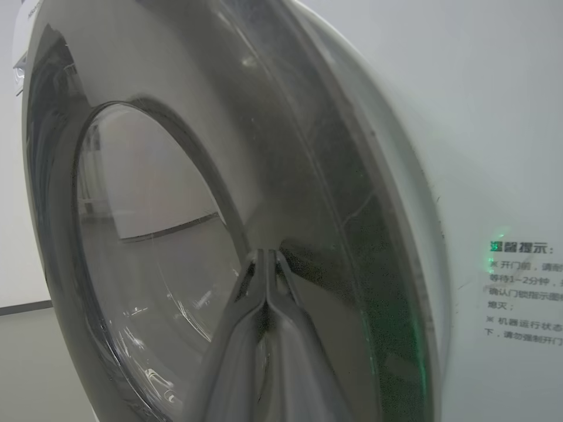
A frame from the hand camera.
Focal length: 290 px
[INFO] the spot at pixel (13, 306) depth: 1097 millimeters.
[INFO] the spot at pixel (466, 249) distance to camera: 117 millimeters.
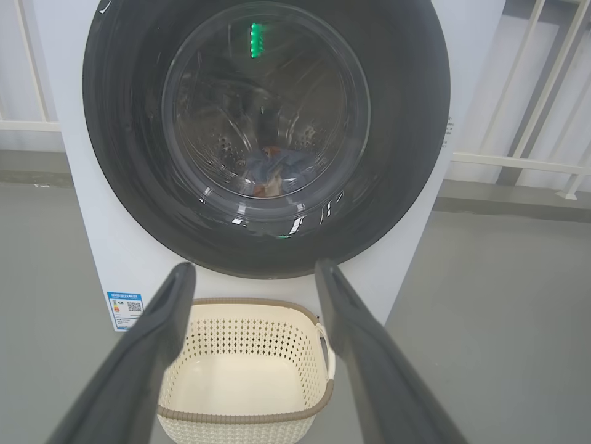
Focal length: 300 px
[INFO] the spot at pixel (223, 382) depth: 564 millimeters.
[INFO] the spot at pixel (16, 109) distance to camera: 1022 millimeters.
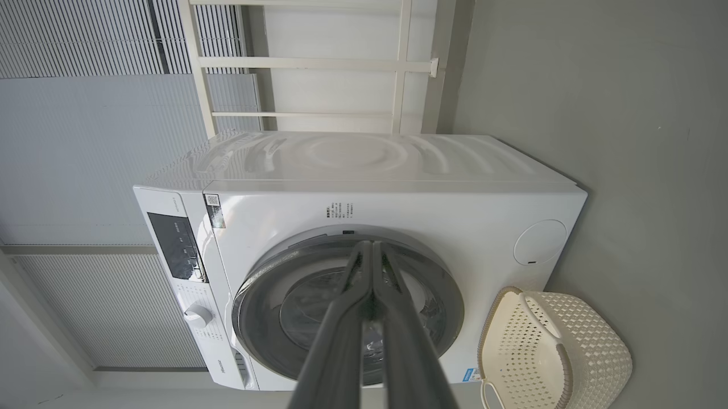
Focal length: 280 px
[INFO] the spot at pixel (142, 147) depth: 1190 millimeters.
[INFO] the spot at pixel (93, 194) distance to camera: 1275 millimeters.
